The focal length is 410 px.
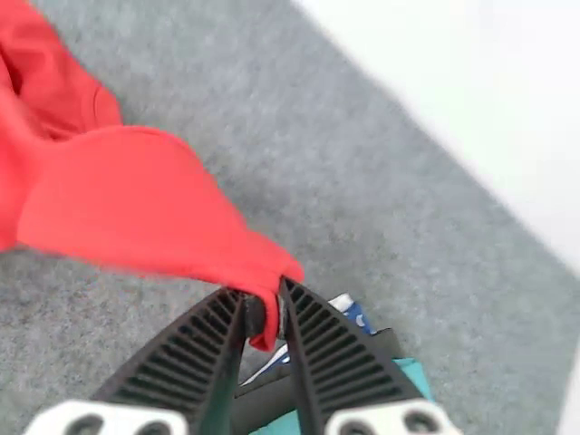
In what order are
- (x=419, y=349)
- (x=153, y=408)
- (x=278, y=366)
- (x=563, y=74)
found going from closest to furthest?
(x=153, y=408), (x=278, y=366), (x=563, y=74), (x=419, y=349)

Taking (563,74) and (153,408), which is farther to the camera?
(563,74)

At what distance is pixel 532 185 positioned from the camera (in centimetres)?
46.7

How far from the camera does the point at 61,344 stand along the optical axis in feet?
0.94

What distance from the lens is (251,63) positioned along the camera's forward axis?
15.01 inches

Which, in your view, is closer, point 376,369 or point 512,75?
point 376,369

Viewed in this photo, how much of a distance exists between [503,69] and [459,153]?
0.11 metres

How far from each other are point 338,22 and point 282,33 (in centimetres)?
6.4

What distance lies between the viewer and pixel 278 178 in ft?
1.24

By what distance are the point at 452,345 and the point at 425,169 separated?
0.19 metres

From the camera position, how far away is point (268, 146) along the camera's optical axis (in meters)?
0.38

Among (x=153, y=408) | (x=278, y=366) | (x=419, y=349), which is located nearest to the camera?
(x=153, y=408)

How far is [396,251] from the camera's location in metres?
0.42

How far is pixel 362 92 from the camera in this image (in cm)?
43.2

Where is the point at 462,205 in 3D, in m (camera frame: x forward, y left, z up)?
(0.470, -0.188, 0.015)

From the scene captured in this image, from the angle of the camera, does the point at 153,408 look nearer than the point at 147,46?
Yes

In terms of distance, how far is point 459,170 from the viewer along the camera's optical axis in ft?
1.56

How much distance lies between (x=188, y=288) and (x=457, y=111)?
1.071ft

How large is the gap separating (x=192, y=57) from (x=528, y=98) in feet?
1.03

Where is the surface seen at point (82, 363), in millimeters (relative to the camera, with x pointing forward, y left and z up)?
(292, 154, -104)

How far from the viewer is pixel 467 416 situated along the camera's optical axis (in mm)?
432

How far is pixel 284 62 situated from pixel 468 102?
193 millimetres

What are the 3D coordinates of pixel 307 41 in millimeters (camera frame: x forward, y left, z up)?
(411, -9, 177)
